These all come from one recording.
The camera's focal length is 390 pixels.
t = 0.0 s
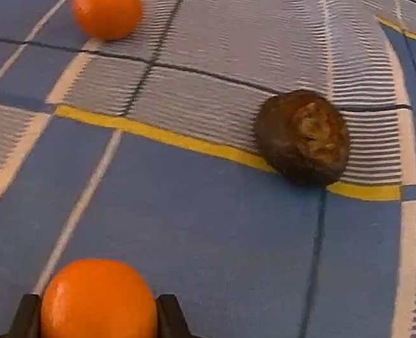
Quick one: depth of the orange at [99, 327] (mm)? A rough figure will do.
93
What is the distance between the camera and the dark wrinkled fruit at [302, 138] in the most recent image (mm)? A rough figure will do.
155
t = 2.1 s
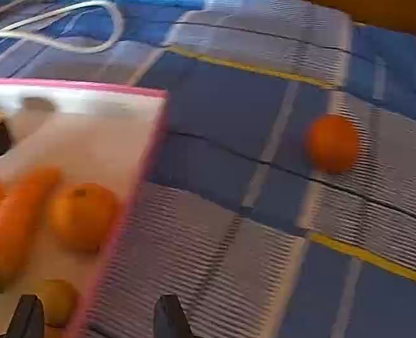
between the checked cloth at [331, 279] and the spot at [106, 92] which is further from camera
spot at [106, 92]
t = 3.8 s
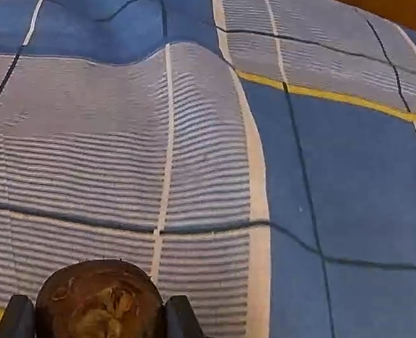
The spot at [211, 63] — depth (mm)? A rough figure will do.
204
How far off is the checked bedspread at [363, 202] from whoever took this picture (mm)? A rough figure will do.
186
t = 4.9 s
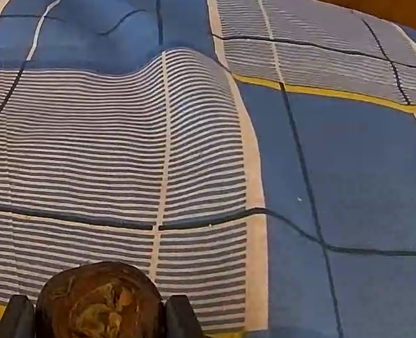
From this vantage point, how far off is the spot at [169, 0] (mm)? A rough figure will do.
281
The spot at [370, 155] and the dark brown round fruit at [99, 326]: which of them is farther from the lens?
spot at [370, 155]
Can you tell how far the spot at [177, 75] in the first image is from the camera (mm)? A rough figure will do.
198
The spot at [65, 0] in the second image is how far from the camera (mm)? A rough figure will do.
513
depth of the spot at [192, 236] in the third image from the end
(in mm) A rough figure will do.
233
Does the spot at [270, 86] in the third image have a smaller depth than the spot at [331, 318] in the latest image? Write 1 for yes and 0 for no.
0
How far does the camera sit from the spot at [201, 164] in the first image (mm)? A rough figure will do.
167
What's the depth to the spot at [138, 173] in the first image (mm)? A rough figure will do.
160
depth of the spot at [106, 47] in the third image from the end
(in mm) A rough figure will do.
382
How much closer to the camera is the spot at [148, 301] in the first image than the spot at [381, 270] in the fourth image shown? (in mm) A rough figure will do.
48
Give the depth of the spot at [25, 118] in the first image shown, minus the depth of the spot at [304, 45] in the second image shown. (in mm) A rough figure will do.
-197
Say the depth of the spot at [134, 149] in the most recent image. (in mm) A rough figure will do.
183
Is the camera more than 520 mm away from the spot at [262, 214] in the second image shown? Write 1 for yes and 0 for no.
0
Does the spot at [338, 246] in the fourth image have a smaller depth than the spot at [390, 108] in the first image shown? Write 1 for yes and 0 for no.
1
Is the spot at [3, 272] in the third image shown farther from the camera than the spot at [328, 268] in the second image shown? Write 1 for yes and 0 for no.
0
